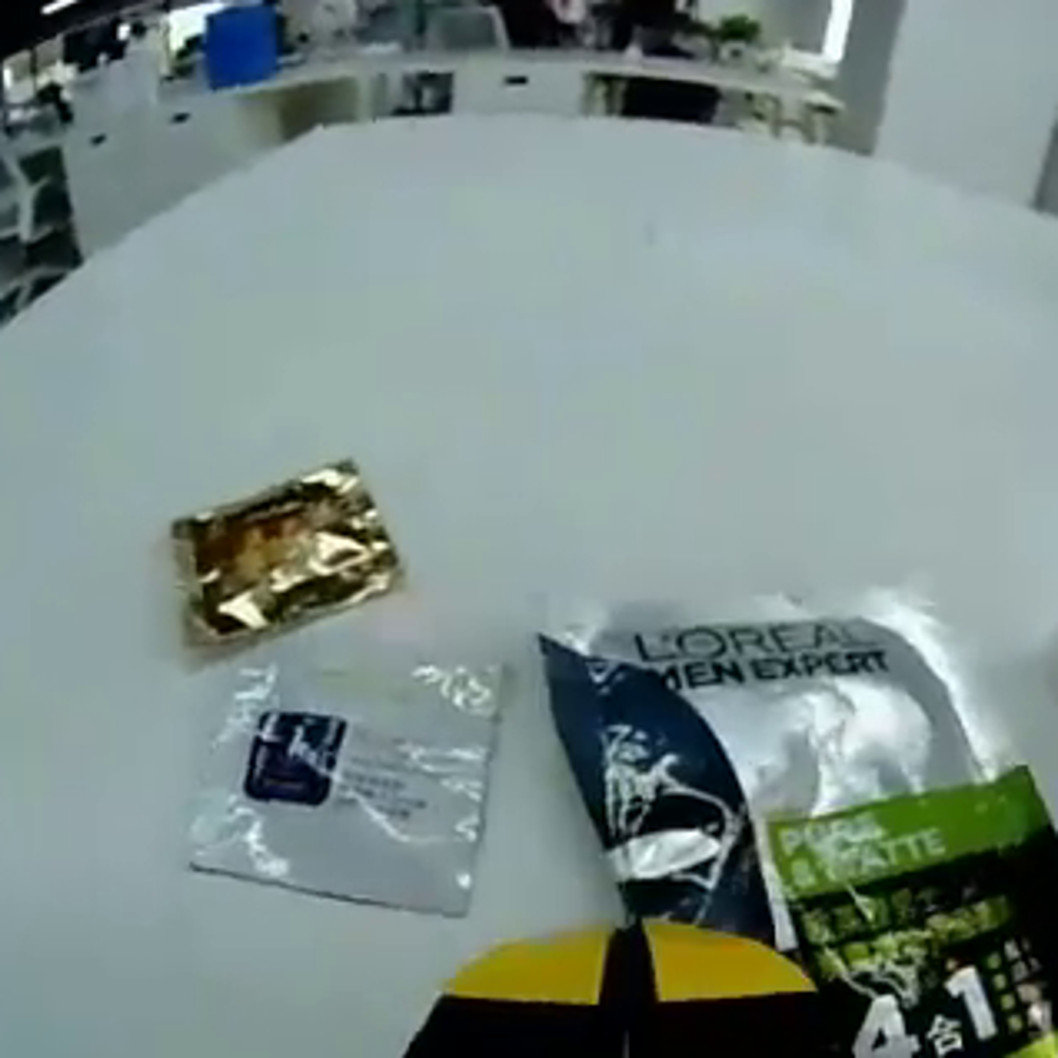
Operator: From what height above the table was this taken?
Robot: around 13.8 cm
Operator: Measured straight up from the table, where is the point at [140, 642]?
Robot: around 0.0 cm
